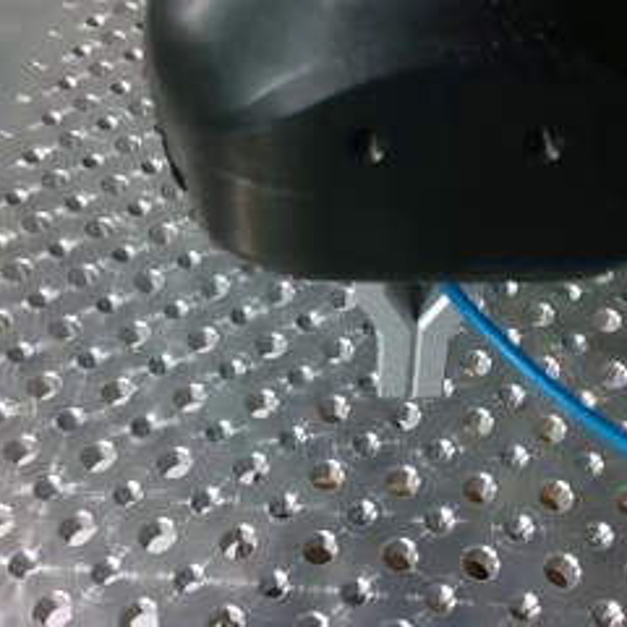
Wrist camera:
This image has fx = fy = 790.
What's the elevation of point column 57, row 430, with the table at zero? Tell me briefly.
Relative to the table, the height of point column 57, row 430 is 0.0 centimetres.
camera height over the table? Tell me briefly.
The lens's height over the table is 19.2 centimetres.
